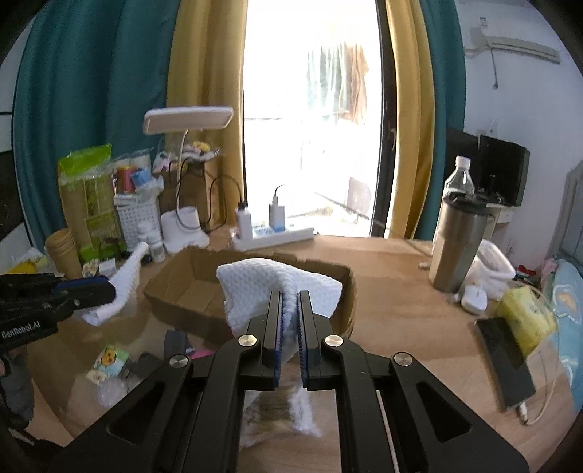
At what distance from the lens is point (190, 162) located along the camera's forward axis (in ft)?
1.68

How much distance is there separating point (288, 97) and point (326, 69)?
1.316ft

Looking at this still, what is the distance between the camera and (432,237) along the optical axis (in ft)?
3.39

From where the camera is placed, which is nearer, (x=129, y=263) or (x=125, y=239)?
(x=129, y=263)

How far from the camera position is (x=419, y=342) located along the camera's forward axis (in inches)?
9.50

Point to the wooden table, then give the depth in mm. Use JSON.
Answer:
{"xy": [394, 291], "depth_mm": 343}

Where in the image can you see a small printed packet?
(109, 360)

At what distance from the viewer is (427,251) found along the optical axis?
450 mm

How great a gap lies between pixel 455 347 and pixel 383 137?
3.744 ft

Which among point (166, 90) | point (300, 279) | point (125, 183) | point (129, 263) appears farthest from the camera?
point (166, 90)

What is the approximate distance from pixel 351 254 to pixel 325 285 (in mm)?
333

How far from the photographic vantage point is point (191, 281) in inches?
13.97

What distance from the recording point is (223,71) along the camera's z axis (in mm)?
484

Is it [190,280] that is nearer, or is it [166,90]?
[190,280]

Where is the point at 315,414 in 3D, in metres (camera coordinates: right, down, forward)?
(0.028, 0.178, 0.173)

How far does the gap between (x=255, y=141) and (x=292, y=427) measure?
2.04m

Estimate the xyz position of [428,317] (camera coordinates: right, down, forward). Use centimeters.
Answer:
(21.4, 12.0, 27.9)

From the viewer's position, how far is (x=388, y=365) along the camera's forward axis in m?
0.07

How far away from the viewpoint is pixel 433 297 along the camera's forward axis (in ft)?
1.03
